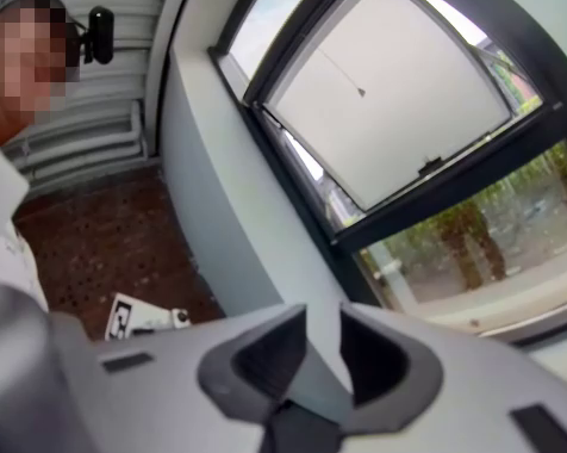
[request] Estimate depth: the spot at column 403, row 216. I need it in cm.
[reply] 45.6
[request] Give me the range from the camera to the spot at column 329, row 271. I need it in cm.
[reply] 70.0
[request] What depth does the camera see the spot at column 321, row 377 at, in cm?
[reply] 55.8
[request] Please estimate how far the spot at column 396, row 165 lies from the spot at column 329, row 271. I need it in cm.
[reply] 55.9
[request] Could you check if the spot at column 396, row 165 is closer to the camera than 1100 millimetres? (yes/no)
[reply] Yes.
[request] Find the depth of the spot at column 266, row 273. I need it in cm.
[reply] 57.2
